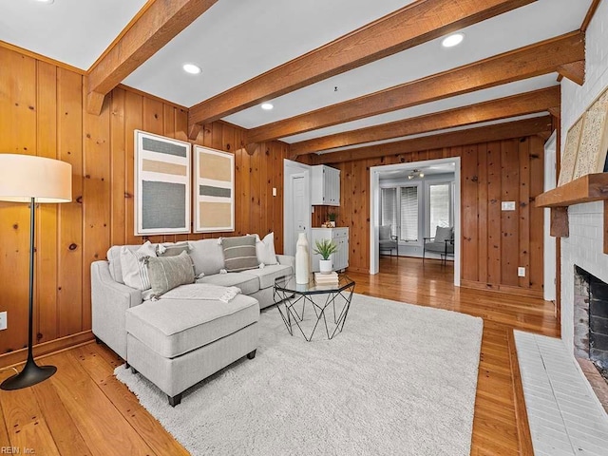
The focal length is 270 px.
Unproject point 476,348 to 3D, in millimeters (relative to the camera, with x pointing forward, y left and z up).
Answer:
(2295, -1469, -1024)

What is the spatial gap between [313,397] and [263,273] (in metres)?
1.68

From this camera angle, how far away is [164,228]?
304 cm

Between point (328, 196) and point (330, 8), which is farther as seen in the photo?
point (328, 196)

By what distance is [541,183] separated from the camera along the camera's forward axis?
12.5ft

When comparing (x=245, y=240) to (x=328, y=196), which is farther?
(x=328, y=196)

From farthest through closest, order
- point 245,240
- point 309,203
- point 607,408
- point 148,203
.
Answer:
point 309,203
point 245,240
point 148,203
point 607,408

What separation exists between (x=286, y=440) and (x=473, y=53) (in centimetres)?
299

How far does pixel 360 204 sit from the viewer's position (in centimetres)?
559

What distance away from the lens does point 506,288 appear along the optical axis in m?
4.05

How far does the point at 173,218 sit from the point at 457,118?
143 inches

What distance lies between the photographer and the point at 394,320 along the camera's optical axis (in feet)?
9.46

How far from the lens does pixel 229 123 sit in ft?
12.5

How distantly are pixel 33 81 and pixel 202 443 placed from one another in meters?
2.95

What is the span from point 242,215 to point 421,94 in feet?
8.91

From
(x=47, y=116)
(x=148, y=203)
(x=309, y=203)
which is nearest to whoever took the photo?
(x=47, y=116)

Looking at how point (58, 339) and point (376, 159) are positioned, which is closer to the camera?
point (58, 339)

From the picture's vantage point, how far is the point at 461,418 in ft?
4.86

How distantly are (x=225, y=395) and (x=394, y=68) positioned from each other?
2.86m

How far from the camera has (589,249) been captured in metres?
1.77

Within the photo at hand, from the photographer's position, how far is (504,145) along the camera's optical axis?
13.3 ft

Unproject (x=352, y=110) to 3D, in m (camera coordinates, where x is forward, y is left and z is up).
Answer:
(3.09, -0.56, 1.35)

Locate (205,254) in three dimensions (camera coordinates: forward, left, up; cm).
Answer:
(302, 110, -29)
